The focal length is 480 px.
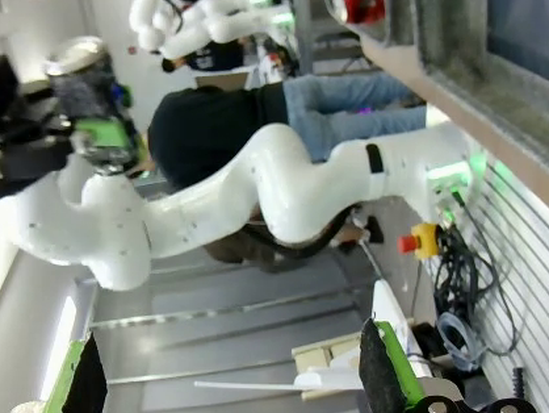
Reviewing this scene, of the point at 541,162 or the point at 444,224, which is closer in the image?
the point at 541,162

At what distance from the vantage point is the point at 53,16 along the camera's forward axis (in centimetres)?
392.9

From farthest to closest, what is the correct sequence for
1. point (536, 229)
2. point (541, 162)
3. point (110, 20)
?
point (110, 20)
point (536, 229)
point (541, 162)

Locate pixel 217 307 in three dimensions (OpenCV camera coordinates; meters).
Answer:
(-0.457, 0.821, 3.864)

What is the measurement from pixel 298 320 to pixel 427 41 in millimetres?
3468

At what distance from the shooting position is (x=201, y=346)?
11.740ft

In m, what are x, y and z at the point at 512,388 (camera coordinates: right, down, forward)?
(0.435, 0.317, 0.749)

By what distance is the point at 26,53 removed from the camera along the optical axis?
3.282 m

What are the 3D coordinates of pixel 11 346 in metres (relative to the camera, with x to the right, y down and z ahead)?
(-1.540, 0.835, 2.472)

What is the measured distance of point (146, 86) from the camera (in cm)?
556.7

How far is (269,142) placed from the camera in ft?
2.745

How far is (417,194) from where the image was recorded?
0.873m

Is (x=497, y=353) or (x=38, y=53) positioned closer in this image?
(x=497, y=353)

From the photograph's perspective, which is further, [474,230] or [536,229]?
[474,230]

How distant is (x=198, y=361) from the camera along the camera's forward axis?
3.494 metres

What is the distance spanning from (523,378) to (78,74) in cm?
79.0

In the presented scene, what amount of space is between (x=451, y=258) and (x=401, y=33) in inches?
20.71

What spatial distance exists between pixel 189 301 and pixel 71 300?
96.7cm

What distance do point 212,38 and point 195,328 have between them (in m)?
2.286

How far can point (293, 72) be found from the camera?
2299mm

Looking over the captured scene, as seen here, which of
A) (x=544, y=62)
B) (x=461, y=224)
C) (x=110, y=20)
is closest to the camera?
(x=544, y=62)

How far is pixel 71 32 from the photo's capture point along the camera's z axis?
172.71 inches

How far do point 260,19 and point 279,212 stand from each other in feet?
5.684
